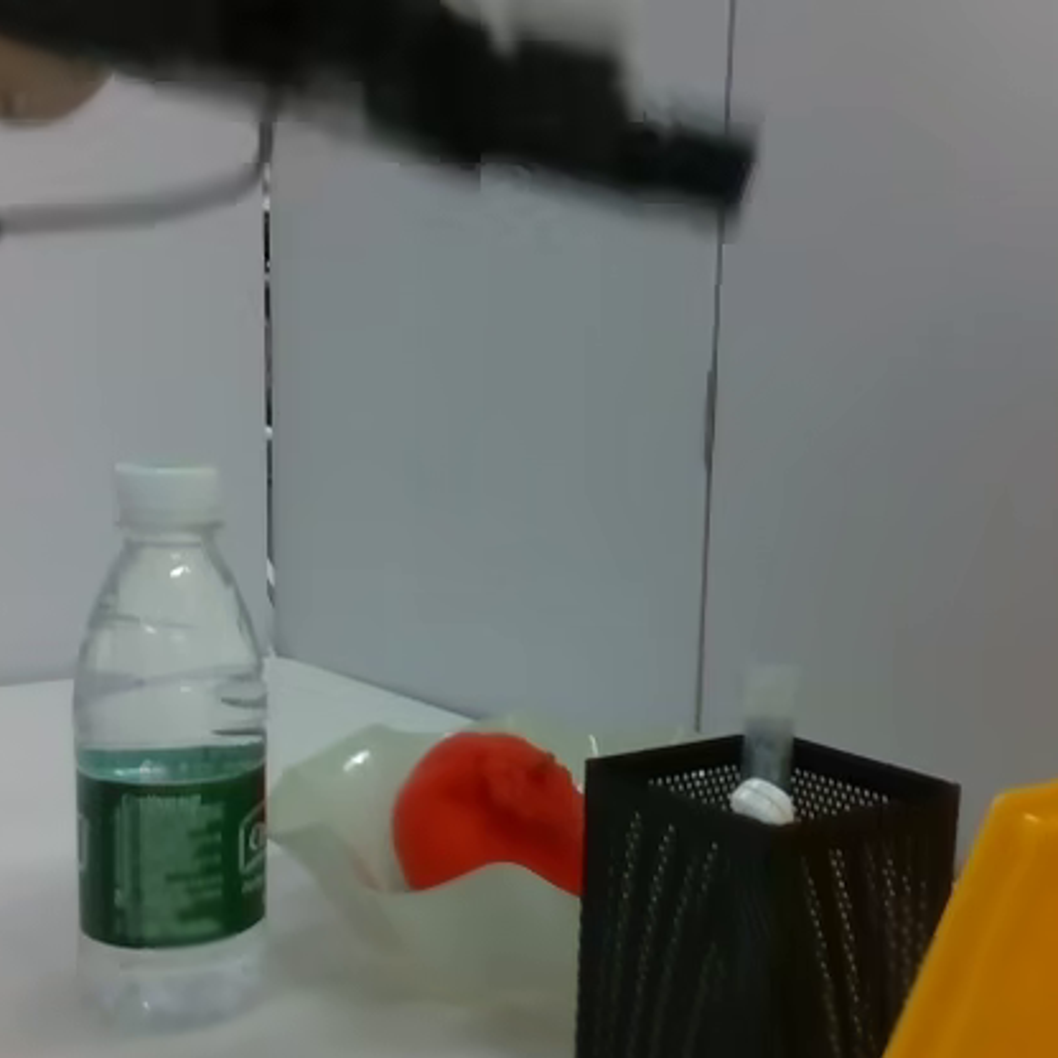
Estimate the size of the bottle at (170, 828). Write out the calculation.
Real span ≈ 17.6 cm
Opposite edges: (170, 469), (170, 1026)
Span in pixels = 1026 - 469 = 557 px
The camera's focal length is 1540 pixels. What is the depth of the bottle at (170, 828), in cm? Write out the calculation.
Depth = focal length * real span / span in pixels = 1540 * 17.6 / 557 = 48.7 cm
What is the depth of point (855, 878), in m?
0.38
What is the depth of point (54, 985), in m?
0.53
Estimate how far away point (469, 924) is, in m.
0.49
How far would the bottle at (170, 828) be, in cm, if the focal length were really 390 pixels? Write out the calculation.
Depth = focal length * real span / span in pixels = 390 * 17.6 / 557 = 12.3 cm
